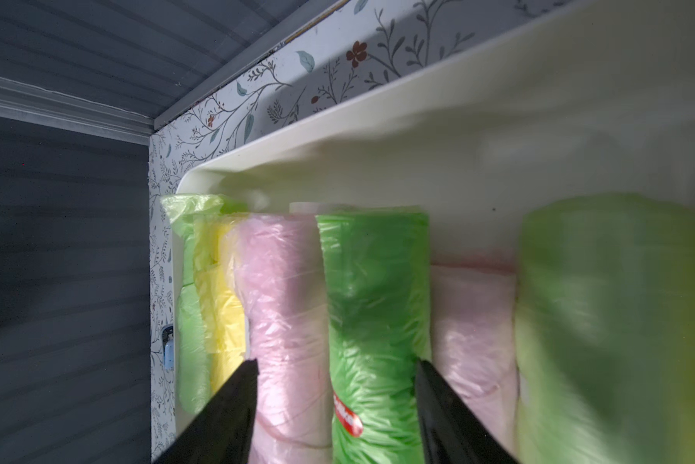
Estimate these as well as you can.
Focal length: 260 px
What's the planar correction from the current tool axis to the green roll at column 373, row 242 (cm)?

Right by 1 centimeter / up by 4 centimeters

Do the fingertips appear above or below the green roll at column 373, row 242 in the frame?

Below

